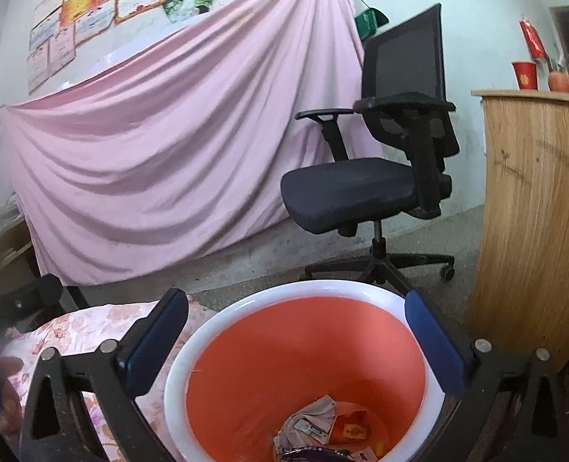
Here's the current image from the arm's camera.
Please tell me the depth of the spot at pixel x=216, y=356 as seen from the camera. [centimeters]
27.4 centimeters
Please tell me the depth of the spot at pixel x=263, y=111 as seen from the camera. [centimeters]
91.9 centimeters
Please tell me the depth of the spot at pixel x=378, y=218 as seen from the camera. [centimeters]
52.5 centimeters
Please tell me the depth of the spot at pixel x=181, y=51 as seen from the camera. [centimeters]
76.5 centimeters
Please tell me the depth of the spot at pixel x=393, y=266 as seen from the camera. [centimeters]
77.8 centimeters
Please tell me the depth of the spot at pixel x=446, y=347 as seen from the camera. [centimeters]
6.6 centimeters
